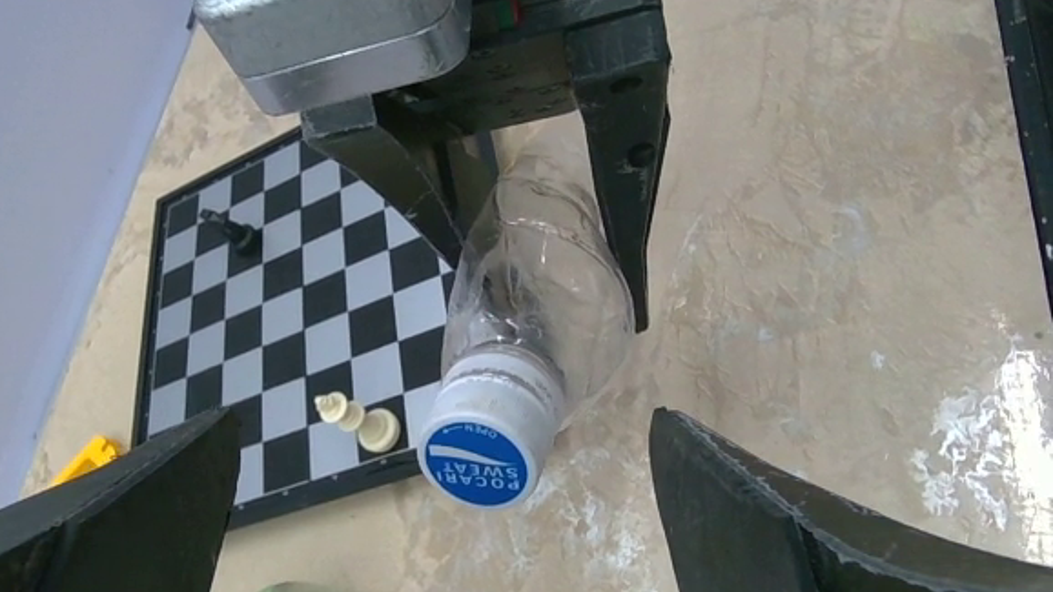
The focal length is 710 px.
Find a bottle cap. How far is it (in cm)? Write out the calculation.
Location: (489, 436)
Endpoints: (463, 499), (522, 352)
Apparent span = √((522 - 463)² + (499 - 352)²) = 158 px
True span ≈ 3.8 cm
Distance = focal length · true span / apparent span = 710 · 3.8 / 158 = 17.1 cm
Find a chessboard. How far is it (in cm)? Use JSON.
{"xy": [330, 306], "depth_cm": 48.5}
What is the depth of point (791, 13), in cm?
44.6
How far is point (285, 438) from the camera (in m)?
0.455
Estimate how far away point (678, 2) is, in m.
0.490
